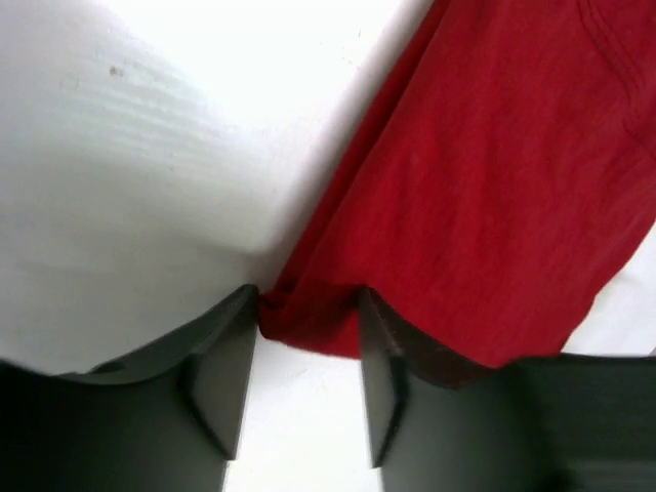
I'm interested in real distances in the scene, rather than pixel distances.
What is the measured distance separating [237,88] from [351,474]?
279 millimetres

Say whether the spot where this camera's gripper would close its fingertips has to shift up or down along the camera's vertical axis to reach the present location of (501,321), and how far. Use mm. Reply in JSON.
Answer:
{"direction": "down", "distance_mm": 24}

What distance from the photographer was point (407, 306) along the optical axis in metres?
0.178

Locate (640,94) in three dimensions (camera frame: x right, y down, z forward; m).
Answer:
(0.152, -0.074, 0.189)

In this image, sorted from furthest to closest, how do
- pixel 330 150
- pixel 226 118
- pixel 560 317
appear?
pixel 560 317
pixel 330 150
pixel 226 118

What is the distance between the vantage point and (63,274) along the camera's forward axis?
113 millimetres

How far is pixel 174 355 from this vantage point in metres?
0.083

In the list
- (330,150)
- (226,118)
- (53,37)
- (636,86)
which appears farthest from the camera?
(636,86)

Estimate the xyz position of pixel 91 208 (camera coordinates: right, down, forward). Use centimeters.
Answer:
(-6.1, -1.1, 10.7)

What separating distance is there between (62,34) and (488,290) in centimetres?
19.8

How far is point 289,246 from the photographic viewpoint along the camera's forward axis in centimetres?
14.8

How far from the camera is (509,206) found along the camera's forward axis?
183 mm

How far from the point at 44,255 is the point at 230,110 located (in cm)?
6.4

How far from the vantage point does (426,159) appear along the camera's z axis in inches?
5.62

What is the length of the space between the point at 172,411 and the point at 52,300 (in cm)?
7.2

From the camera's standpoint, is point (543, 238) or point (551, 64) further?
point (543, 238)

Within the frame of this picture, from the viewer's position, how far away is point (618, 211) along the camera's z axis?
0.242 m

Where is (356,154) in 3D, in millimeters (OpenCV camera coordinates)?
(12, -32, 135)

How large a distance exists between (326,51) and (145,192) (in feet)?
0.216

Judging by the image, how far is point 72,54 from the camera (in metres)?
0.088

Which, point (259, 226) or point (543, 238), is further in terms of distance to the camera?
point (543, 238)

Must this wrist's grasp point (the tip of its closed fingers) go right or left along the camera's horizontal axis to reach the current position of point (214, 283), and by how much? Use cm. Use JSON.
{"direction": "left", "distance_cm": 3.1}

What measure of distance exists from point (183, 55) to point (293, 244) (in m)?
0.072

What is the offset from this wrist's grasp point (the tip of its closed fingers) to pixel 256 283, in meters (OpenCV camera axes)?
(-0.018, -0.004, 0.000)

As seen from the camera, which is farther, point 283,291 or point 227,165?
point 283,291

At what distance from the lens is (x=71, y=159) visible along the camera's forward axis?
0.324 ft

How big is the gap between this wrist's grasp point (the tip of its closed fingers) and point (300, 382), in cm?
6.8
